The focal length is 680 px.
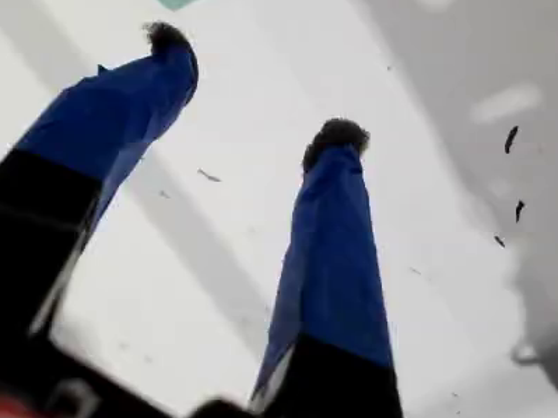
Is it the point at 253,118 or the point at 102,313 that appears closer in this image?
the point at 253,118

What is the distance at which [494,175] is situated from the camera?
0.769 ft

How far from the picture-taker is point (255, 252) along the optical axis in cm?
30.7

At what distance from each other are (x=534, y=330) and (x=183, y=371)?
200 millimetres

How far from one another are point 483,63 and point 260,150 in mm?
94

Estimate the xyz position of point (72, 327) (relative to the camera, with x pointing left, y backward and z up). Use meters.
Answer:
(0.120, -0.408, -0.069)

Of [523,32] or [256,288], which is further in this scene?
[256,288]

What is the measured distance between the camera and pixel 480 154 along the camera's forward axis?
0.759 ft

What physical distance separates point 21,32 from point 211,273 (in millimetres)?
133

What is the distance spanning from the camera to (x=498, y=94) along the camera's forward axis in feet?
0.706

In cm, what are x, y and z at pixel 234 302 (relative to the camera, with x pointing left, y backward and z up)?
(2.2, -33.6, -4.6)

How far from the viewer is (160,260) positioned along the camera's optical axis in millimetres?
338

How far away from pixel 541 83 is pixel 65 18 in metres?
0.176

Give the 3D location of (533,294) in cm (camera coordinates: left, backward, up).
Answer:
(-9.7, -26.0, -3.2)

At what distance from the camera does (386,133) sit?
0.791ft

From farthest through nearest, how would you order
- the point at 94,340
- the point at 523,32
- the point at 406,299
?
1. the point at 94,340
2. the point at 406,299
3. the point at 523,32

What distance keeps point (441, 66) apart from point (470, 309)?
109mm

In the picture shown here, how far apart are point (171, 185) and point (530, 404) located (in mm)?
183

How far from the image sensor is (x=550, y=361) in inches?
10.94

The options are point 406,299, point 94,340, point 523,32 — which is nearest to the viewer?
point 523,32

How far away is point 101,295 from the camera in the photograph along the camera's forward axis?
0.376 metres

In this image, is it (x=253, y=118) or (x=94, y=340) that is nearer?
(x=253, y=118)

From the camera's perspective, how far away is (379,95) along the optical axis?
233mm
